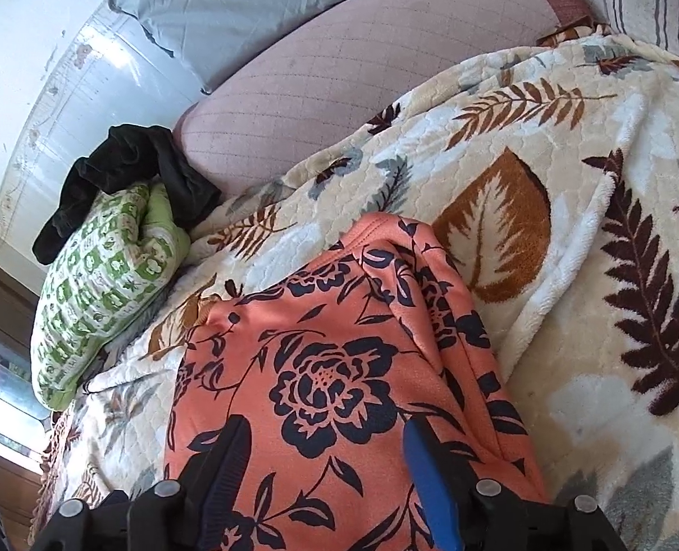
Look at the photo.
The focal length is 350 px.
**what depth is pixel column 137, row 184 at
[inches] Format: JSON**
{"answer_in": 22}

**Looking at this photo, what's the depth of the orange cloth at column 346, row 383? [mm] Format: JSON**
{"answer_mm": 159}

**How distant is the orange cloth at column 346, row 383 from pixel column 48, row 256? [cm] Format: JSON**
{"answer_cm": 69}

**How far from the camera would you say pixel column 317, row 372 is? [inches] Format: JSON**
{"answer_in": 7}

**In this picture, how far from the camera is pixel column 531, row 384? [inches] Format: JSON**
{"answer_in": 6}

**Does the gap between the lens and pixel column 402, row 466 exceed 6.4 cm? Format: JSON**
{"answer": true}

